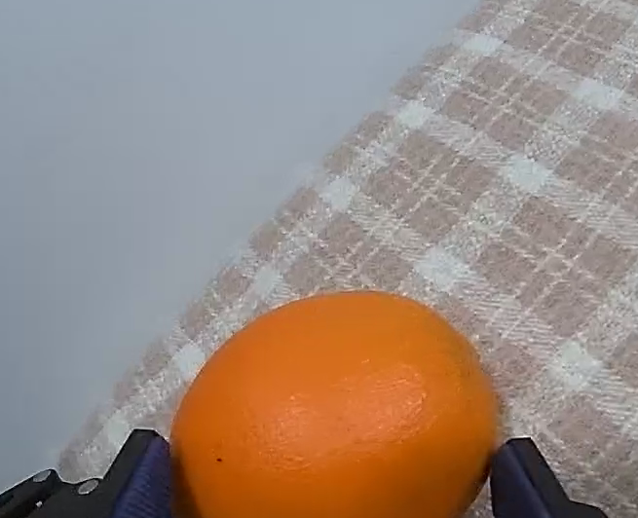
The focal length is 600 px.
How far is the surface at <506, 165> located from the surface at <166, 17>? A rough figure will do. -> Best guess: 4 inches.
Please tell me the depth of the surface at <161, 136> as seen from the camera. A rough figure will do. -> Roughly 7 inches from the viewpoint.
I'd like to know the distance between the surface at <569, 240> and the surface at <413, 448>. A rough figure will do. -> That's roughly 3 inches.
